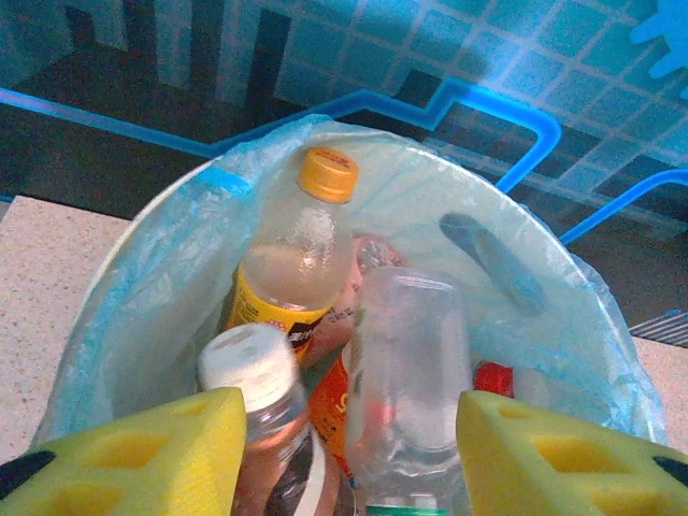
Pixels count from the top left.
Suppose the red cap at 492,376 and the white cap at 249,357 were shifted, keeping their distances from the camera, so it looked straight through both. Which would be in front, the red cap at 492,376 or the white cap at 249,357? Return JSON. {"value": "the white cap"}
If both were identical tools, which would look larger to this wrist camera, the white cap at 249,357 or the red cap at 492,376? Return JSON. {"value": "the white cap"}
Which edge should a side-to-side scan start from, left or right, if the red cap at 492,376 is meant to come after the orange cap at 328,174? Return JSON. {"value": "left"}
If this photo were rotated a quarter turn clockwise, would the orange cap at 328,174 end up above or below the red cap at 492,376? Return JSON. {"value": "above"}
